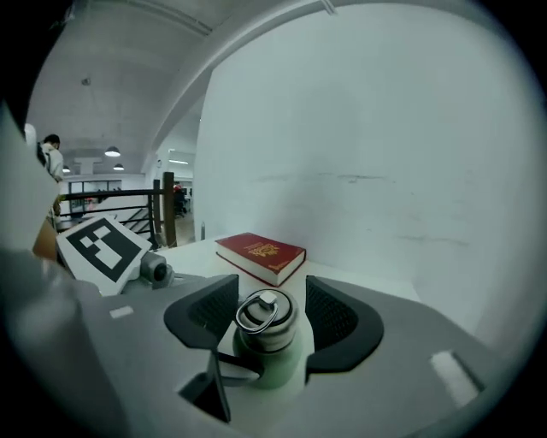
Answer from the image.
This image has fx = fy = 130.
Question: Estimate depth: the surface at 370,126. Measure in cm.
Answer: Approx. 27.3 centimeters

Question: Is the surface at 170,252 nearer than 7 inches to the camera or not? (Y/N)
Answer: N

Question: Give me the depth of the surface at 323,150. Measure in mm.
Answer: Approx. 360 millimeters

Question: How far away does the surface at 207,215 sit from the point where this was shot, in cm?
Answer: Approx. 76.1 centimeters

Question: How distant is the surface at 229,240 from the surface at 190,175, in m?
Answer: Approx. 5.139 meters

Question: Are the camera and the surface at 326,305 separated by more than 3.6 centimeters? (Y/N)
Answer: Y

